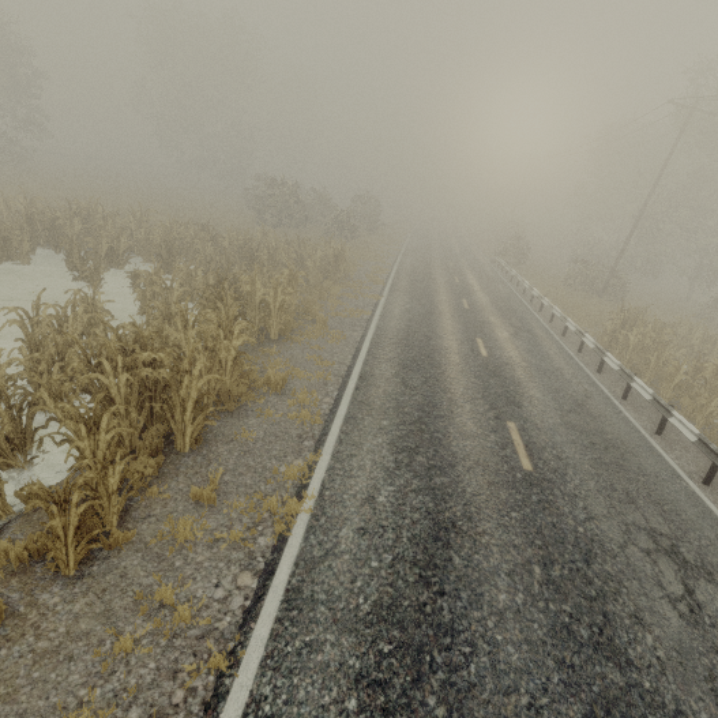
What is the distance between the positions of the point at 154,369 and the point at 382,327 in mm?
8434

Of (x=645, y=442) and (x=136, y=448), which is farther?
(x=645, y=442)

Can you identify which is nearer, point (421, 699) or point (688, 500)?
point (421, 699)

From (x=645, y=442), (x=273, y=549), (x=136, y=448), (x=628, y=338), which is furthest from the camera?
(x=628, y=338)

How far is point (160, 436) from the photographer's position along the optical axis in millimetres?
7284

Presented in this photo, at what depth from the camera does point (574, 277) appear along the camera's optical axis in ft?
94.9

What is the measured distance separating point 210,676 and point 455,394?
7.42m

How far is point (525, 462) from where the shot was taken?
8.02m

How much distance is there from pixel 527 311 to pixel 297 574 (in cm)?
1847

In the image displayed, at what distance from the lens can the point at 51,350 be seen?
7.87 m

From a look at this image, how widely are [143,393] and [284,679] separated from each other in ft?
14.7

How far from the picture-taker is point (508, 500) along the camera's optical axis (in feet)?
22.7

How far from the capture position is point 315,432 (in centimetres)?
838

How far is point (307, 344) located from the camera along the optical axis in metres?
12.5

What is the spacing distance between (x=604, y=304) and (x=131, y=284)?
25784 mm

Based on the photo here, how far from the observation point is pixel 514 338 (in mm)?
15599

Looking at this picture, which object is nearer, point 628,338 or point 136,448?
point 136,448

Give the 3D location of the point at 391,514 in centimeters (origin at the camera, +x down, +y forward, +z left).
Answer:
(224, 636, -49)

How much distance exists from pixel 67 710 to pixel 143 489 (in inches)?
110

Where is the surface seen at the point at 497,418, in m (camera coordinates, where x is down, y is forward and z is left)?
(1.32, 9.49, -3.10)

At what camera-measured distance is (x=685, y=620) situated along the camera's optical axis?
528 centimetres

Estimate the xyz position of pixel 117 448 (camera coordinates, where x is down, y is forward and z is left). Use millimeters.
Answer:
(1127, 5782, 3022)

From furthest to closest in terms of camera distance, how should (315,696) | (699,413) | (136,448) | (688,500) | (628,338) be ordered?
(628,338)
(699,413)
(688,500)
(136,448)
(315,696)
